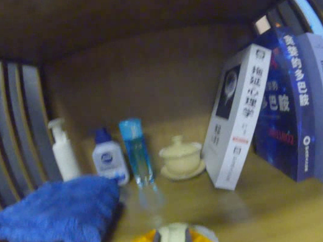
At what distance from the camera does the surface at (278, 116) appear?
Roughly 28.7 centimetres

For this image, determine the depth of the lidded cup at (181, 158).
Roughly 33.6 centimetres

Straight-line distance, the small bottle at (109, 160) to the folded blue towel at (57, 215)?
Roughly 21.3 centimetres

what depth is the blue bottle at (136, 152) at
Roughly 36.6 centimetres

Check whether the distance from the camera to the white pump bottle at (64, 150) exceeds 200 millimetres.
Yes

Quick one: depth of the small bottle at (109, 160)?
Roughly 38.5 centimetres

